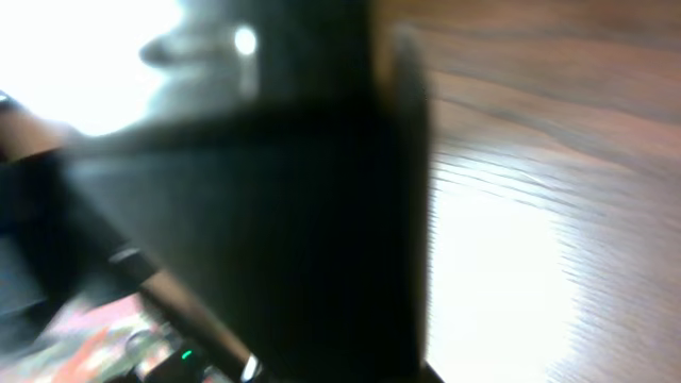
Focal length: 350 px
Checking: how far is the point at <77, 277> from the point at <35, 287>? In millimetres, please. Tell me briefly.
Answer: As the crow flies, the point at <77, 277> to the point at <35, 287> is 14 mm.
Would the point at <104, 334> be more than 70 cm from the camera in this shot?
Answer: yes
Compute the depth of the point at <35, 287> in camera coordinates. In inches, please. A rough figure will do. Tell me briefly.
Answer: Relative to the camera, the point at <35, 287> sits at a depth of 5 in.
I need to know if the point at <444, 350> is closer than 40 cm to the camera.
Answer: yes
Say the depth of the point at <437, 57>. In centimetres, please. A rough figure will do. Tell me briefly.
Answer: The point at <437, 57> sits 17 cm from the camera.
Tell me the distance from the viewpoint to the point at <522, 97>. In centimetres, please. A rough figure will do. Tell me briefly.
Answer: The point at <522, 97> is at a depth of 15 cm.
